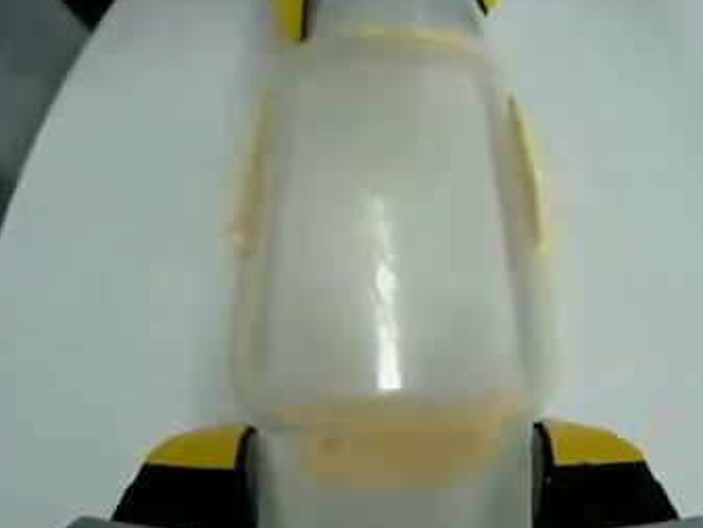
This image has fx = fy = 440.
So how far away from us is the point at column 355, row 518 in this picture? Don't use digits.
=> Thirteen centimetres.
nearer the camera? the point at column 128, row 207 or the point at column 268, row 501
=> The point at column 268, row 501.
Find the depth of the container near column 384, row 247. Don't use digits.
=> Sixteen centimetres.
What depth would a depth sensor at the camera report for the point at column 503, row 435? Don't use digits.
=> Thirteen centimetres.
